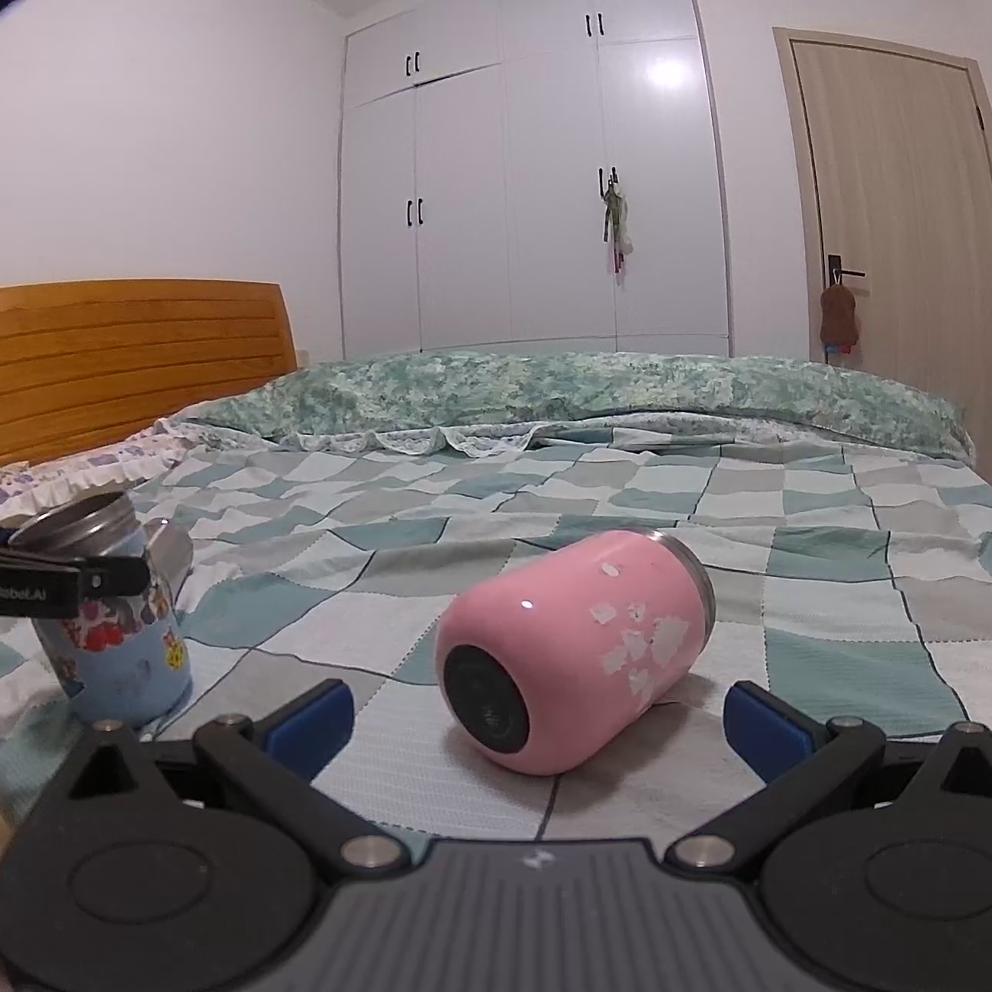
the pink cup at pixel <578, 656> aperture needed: 7.5 cm.
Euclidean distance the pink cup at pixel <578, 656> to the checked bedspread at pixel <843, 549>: 32.7 cm.
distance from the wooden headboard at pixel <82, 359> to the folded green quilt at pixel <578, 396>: 141.8 cm.
